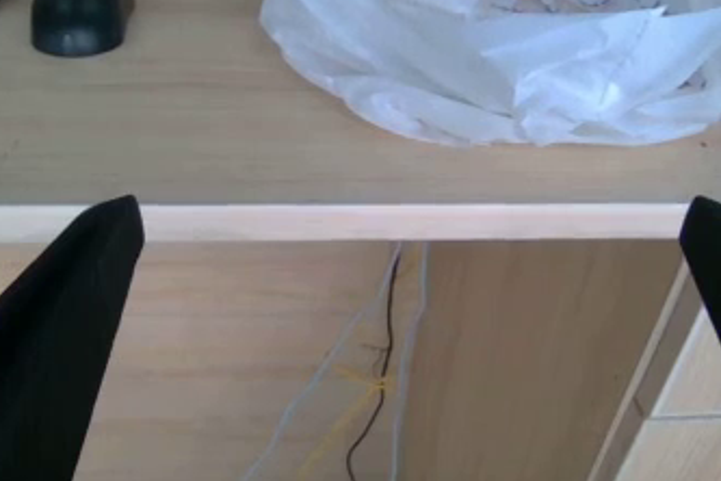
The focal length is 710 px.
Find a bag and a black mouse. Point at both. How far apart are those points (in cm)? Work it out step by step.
Bag: pixel (566, 40), depth ≈ 24.1 cm
Black mouse: pixel (85, 3), depth ≈ 40.1 cm
Gap across the image ≈ 23.6 cm
Depth gap = 40.1 − 24.1 = 16.0 cm
Distance = √(gap across the image² + depth gap²) = √(23.6² + 16.0²) = 28.5 cm
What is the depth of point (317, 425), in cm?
108.2
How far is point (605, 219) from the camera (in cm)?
30.3
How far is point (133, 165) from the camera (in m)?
0.308
